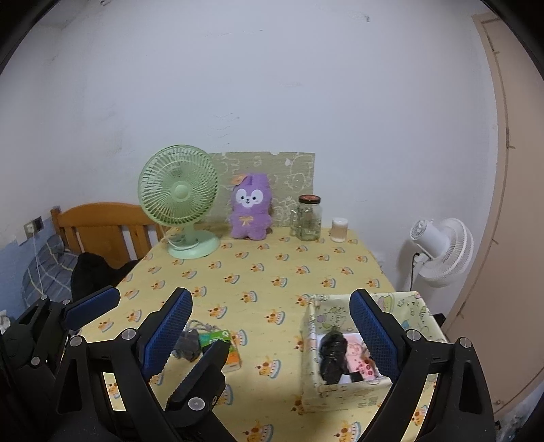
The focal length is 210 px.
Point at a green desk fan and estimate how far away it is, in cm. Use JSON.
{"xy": [180, 204], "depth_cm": 47.7}
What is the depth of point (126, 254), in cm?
86.3
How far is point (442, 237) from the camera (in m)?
0.587
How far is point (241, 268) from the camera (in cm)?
53.9
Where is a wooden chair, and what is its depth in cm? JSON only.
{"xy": [102, 227], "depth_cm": 79.1}
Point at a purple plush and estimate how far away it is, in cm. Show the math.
Position in the image: (249, 207)
Endpoints: (250, 173), (250, 239)
Apparent size = 239 - 173 = 66 px
Physical size: about 22.4 cm
Distance from the camera = focal length * physical size / apparent size = 210 * 22.4 / 66 = 71.3 cm
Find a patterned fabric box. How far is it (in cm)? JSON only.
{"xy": [343, 395], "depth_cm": 16.2}
